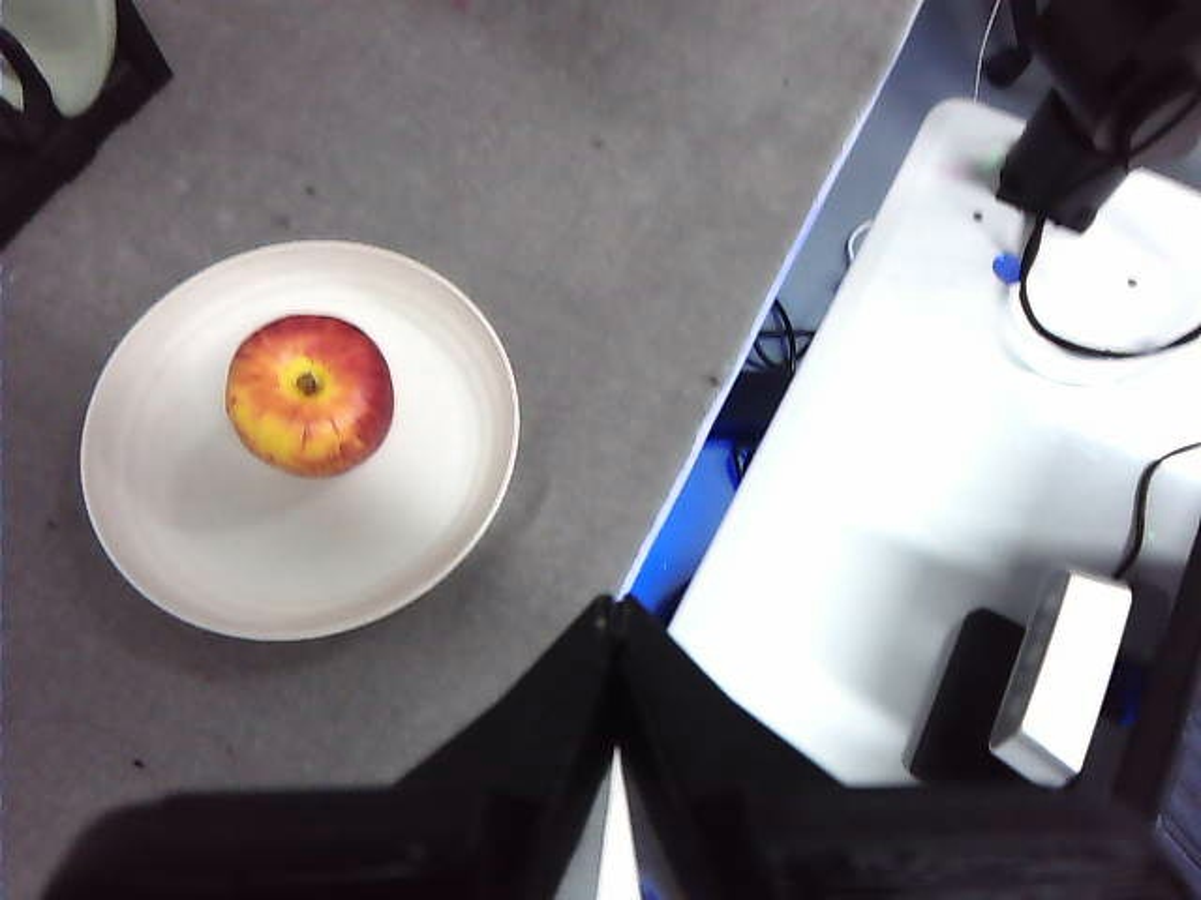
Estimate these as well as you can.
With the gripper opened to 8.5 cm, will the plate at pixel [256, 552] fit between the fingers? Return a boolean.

false

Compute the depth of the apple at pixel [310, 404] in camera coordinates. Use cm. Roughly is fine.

Its depth is about 38 cm.

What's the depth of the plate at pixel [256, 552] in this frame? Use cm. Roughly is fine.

40 cm.

